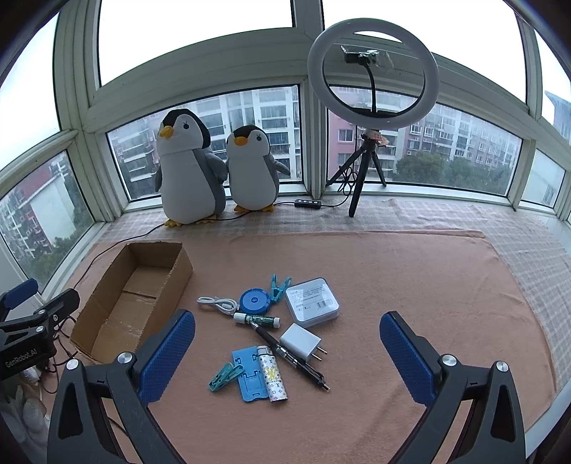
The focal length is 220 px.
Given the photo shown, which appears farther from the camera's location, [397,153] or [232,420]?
[397,153]

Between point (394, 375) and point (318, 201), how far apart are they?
1.459 ft

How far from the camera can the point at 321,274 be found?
389 mm

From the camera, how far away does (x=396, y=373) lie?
0.239 meters

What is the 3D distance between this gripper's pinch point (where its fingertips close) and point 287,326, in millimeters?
203

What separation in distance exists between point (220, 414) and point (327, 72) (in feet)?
2.098

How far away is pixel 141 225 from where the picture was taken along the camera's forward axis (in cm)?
57.1

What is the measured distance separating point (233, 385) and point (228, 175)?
45.0 centimetres

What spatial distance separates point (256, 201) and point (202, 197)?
13.4 cm

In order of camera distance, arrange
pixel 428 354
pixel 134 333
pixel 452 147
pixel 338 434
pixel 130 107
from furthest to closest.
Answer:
pixel 452 147
pixel 130 107
pixel 134 333
pixel 338 434
pixel 428 354

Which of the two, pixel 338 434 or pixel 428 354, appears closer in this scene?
pixel 428 354

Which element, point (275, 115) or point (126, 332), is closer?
point (126, 332)

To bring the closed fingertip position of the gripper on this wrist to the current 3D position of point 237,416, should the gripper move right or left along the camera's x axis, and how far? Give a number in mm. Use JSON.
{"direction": "left", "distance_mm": 63}

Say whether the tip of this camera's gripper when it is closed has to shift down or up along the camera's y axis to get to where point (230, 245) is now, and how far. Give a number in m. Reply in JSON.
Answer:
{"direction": "up", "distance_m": 0.041}

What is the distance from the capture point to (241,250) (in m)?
0.451

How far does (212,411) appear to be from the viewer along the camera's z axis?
0.216 meters

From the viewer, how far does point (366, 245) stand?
1.437 ft

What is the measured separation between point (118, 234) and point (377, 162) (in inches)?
31.13

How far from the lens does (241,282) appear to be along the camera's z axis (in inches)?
15.20

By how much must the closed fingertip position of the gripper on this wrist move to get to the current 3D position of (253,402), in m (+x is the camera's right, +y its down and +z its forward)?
(-0.043, 0.160, 0.100)

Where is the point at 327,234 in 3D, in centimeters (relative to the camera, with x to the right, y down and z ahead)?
(8.7, -2.9, 47.2)

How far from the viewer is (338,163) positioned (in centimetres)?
57.5

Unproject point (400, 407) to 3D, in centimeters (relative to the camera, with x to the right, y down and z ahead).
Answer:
(14.8, 20.7, 20.1)

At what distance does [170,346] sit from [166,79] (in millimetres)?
578

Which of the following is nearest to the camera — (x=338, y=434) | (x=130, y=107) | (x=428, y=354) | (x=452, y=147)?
(x=428, y=354)

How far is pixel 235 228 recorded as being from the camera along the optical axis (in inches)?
20.24

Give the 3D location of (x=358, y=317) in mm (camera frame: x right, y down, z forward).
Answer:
(110, 108, 315)
